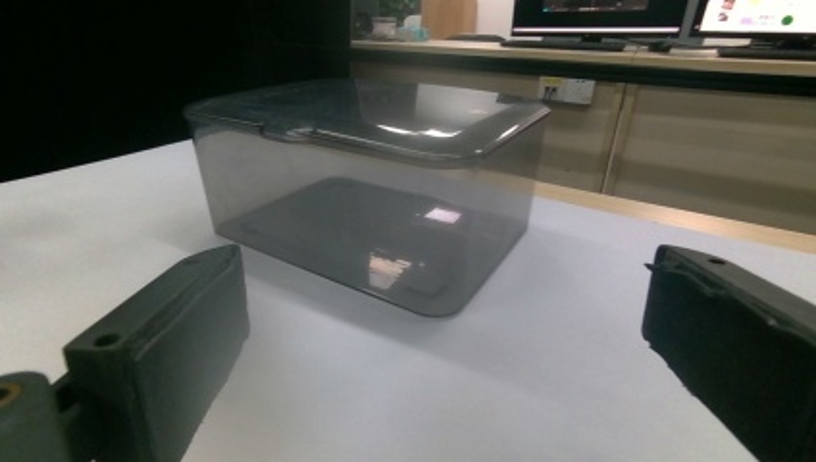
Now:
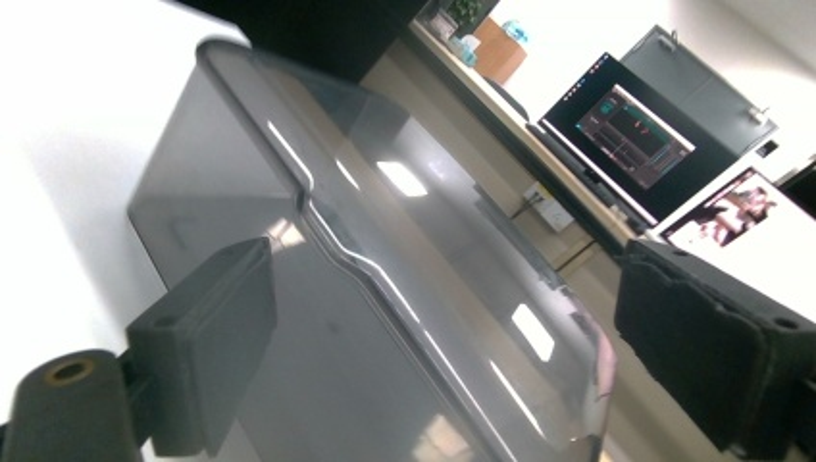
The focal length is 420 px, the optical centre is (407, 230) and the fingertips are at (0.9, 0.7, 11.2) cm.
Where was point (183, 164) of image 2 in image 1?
[220, 184]
